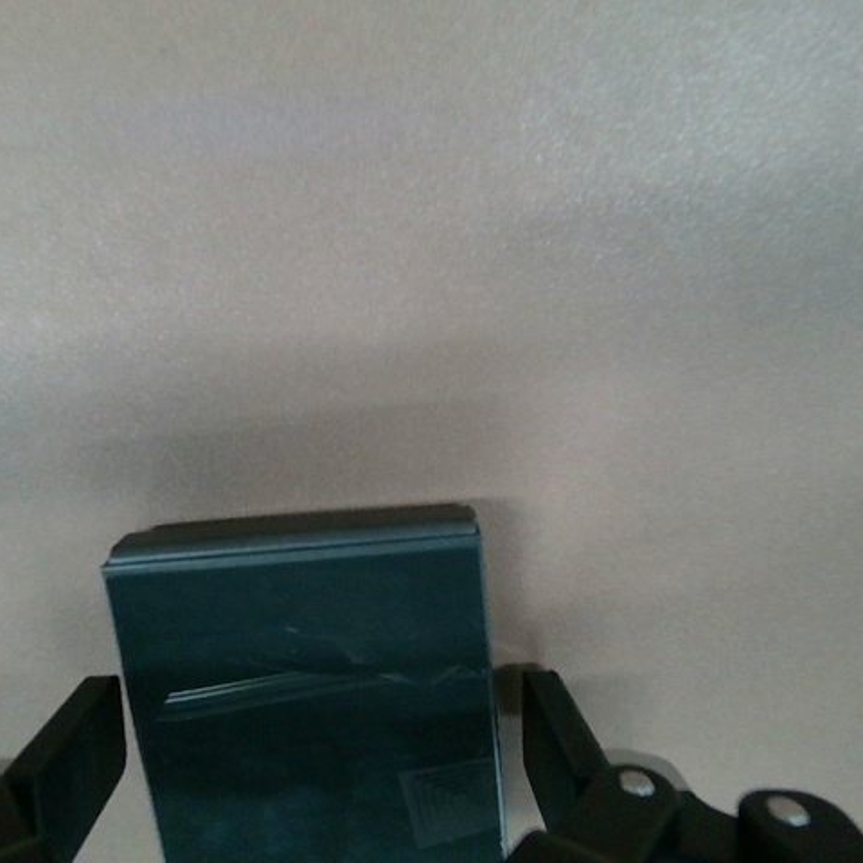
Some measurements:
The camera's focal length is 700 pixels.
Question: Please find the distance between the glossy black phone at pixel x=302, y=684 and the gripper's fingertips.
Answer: 34 mm

